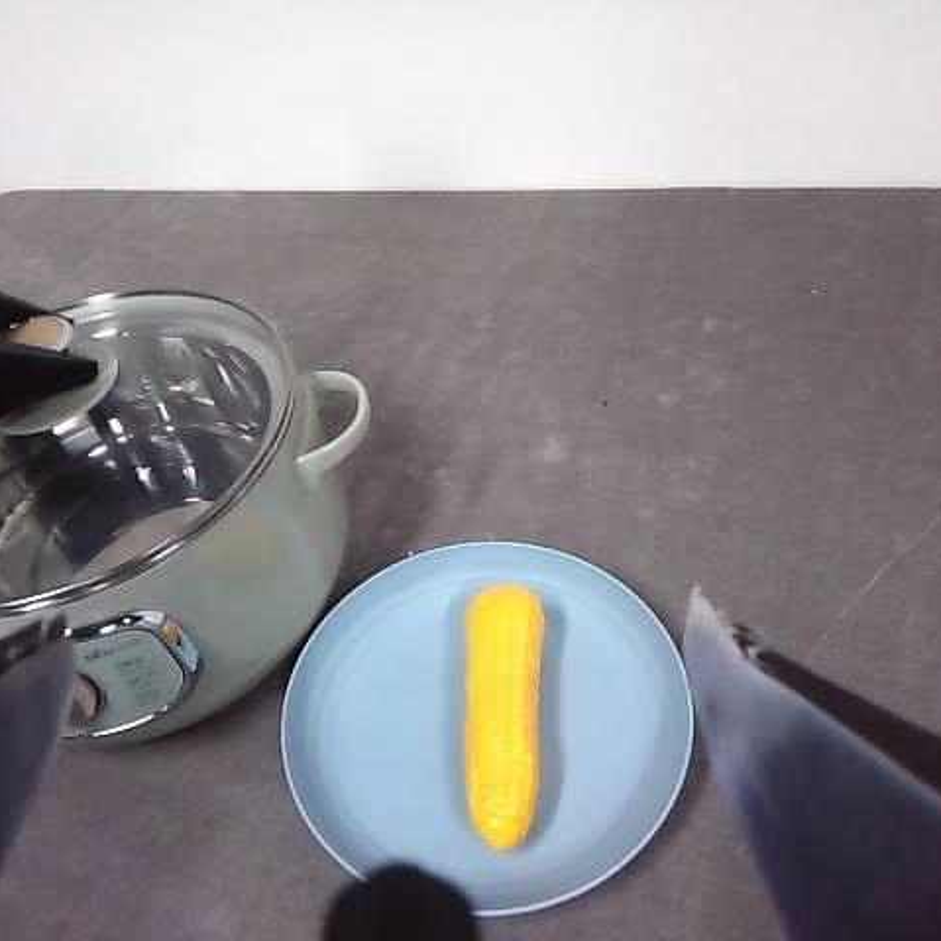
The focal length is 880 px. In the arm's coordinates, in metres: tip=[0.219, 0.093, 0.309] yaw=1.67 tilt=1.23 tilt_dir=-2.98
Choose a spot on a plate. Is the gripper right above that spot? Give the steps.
Plate: pixel (372, 745)
Spot straight below the gripper: below the picture
Error right in the picture ≈ -0.051 m
Error up in the picture ≈ 0.162 m
Picture right, in the arm's axes = (cos(yaw), sin(yaw)) = (cos(1.67), sin(1.67)) = (-0.099, 0.995)
Picture up, in the arm's axes = (-sin(yaw), cos(yaw)) = (-0.995, -0.099)
Move = error right × picture right + error up × picture up = -0.051 × (-0.099, 0.995) + 0.162 × (-0.995, -0.099) = (-0.156, -0.067) m
New position = tip + move = (0.219, 0.093) + (-0.156, -0.067) = (0.063, 0.026) m
Distance to move = √((-0.156)² + (-0.067)²) = 0.170 m
Lined up (within 0.02 m)? 0.170 ≥ 0.02, so no
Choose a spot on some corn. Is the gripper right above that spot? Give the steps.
Corn: pixel (503, 716)
Spot straight below the gripper: below the picture
Error right in the picture ≈ 0.016 m
Error up in the picture ≈ 0.151 m
Picture right, in the arm's axes = (cos(yaw), sin(yaw)) = (cos(1.67), sin(1.67)) = (-0.099, 0.995)
Picture up, in the arm's axes = (-sin(yaw), cos(yaw)) = (-0.995, -0.099)
Move = error right × picture right + error up × picture up = 0.016 × (-0.099, 0.995) + 0.151 × (-0.995, -0.099) = (-0.152, 0.001) m
New position = tip + move = (0.219, 0.093) + (-0.152, 0.001) = (0.067, 0.094) m
Distance to move = √((-0.152)² + 0.001²) = 0.152 m
Lined up (within 0.02 m)? 0.152 ≥ 0.02, so no
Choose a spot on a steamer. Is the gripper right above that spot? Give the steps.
Steamer: pixel (274, 551)
Spot straight below the gripper: below the picture
Error right in the picture ≈ -0.087 m
Error up in the picture ≈ 0.218 m
Picture right, in the arm's axes = (cos(yaw), sin(yaw)) = (cos(1.67), sin(1.67)) = (-0.099, 0.995)
Picture up, in the arm's axes = (-sin(yaw), cos(yaw)) = (-0.995, -0.099)
Move = error right × picture right + error up × picture up = -0.087 × (-0.099, 0.995) + 0.218 × (-0.995, -0.099) = (-0.208, -0.108) m
New position = tip + move = (0.219, 0.093) + (-0.208, -0.108) = (0.011, -0.015) m
Distance to move = √((-0.208)² + (-0.108)²) = 0.234 m
Lined up (within 0.02 m)? 0.234 ≥ 0.02, so no
